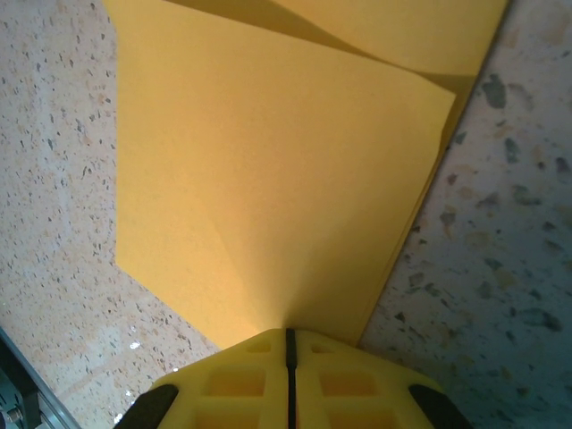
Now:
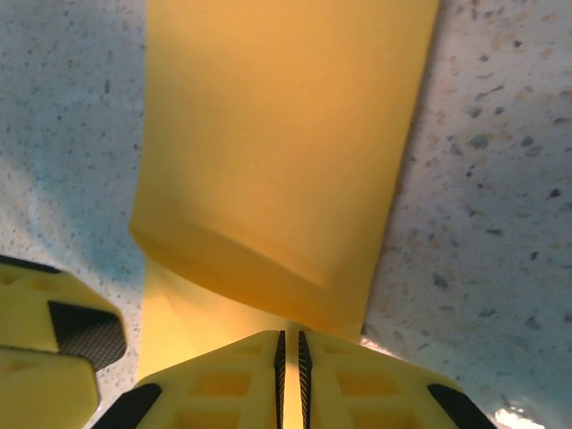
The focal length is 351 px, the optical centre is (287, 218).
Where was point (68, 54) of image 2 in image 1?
out of view
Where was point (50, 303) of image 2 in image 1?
moved
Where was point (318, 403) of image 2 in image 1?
on the gripper
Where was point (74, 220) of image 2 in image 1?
[36, 42]
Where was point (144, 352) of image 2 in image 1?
[137, 214]
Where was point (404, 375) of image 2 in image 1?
on the gripper
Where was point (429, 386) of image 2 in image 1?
on the gripper
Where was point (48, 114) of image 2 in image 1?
out of view
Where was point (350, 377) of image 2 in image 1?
on the gripper
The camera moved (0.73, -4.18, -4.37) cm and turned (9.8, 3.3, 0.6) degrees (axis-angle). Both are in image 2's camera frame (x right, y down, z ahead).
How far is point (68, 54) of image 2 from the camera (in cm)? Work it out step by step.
Same point in image 1: out of view, so can't triangulate
Estimated depth ≈ 15.5 cm
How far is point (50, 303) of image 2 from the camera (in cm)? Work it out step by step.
Same point in image 1: it moved, so can't triangulate
Estimated depth ≈ 10.6 cm
